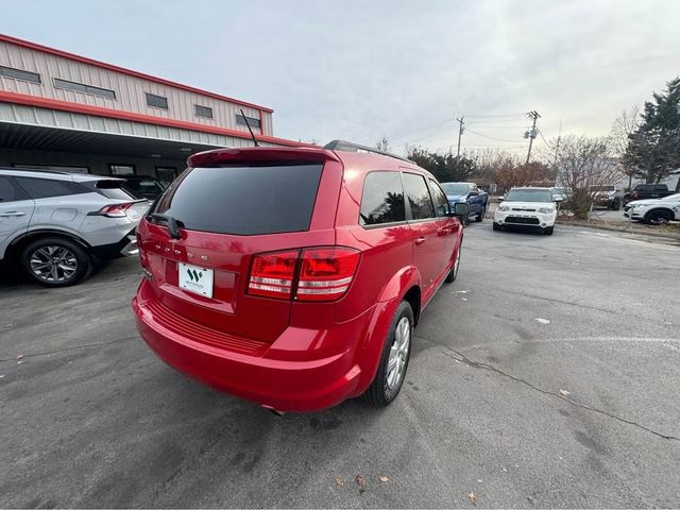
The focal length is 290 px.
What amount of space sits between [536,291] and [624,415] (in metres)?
2.73

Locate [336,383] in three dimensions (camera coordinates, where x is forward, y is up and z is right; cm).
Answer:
(150, -65, -2)

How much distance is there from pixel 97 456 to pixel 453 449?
2090 mm

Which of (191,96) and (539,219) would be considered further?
(191,96)

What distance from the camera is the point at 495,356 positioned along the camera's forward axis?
277 cm

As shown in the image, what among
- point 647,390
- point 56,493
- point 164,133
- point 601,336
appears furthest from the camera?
point 164,133

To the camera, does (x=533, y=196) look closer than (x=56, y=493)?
No

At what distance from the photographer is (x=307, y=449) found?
69.6 inches

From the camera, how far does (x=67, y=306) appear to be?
375 centimetres

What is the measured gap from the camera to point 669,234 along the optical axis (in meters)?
10.4

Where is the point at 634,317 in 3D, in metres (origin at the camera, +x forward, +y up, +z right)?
(3.62, -0.76, 3.62)

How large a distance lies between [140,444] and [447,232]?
128 inches

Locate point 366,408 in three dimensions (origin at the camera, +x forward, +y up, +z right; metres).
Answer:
(2.08, -1.09, 0.18)

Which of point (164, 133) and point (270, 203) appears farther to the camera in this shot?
point (164, 133)

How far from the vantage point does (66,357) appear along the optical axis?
2682 millimetres

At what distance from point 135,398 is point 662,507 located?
3177 millimetres

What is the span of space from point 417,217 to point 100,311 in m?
3.88

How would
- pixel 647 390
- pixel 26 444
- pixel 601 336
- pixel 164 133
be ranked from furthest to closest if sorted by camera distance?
pixel 164 133 > pixel 601 336 > pixel 647 390 > pixel 26 444

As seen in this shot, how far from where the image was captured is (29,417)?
200 centimetres

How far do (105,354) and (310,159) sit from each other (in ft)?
8.85

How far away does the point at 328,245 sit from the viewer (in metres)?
1.42

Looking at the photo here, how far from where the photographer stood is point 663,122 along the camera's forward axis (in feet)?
92.2

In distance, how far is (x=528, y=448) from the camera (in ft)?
5.85
